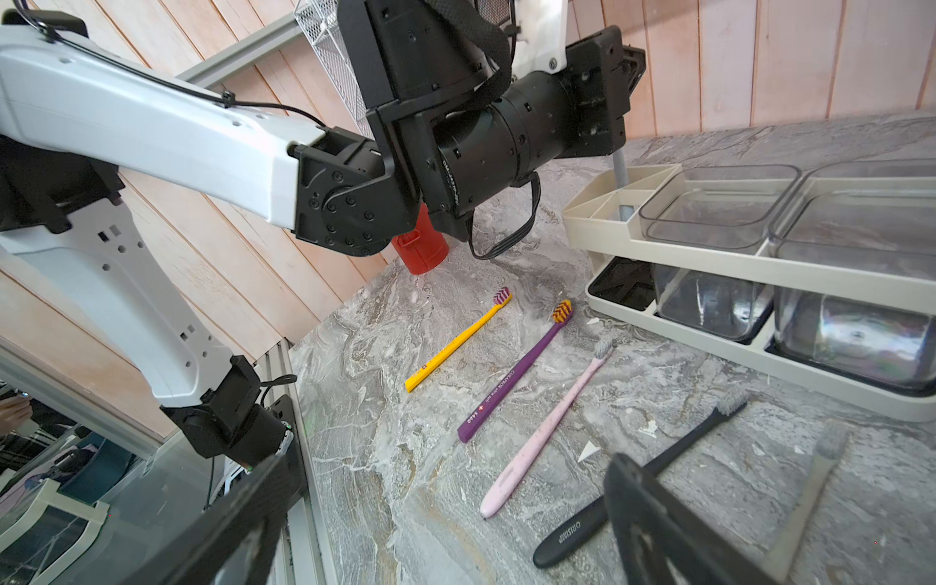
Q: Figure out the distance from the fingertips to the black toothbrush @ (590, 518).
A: About 7.5 in
